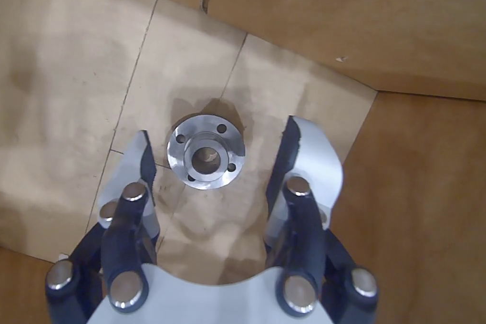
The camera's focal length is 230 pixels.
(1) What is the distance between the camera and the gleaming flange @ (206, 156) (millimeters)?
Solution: 166 millimeters
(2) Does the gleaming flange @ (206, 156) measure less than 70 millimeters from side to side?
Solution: yes
